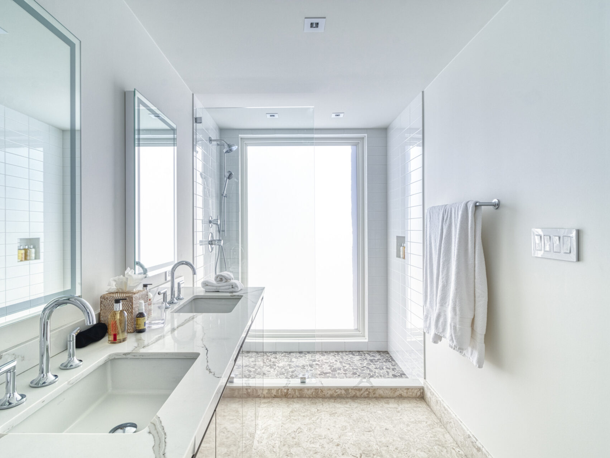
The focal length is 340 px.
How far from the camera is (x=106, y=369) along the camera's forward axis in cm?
108

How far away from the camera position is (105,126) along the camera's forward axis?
144cm

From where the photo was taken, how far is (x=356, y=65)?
2.27 metres

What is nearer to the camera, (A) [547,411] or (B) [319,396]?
(A) [547,411]

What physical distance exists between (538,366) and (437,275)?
2.33ft

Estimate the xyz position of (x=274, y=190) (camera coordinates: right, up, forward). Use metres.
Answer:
(-0.25, 0.31, 2.70)

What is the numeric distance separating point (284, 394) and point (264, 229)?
1.34 metres

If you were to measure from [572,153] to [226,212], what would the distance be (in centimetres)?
210

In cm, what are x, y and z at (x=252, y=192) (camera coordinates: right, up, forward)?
(-42, 29, 268)

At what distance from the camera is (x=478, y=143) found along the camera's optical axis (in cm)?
191

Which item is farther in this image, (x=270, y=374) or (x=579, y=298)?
(x=270, y=374)

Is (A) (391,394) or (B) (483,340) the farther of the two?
(A) (391,394)

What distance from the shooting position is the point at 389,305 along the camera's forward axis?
3.69 metres

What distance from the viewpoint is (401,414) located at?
249 cm

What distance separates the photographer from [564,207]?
1310 millimetres

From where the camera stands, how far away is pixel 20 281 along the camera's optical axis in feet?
3.14

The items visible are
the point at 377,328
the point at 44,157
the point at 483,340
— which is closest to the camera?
the point at 44,157

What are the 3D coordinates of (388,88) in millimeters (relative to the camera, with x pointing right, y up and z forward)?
(654, 1106, 2677)

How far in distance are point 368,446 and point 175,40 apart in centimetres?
271

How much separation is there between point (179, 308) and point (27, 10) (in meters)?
1.36

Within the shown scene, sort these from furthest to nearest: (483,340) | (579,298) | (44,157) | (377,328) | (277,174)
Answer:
(377,328)
(277,174)
(483,340)
(579,298)
(44,157)

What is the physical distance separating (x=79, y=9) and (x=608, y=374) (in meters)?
2.26

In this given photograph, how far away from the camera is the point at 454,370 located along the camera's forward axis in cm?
222
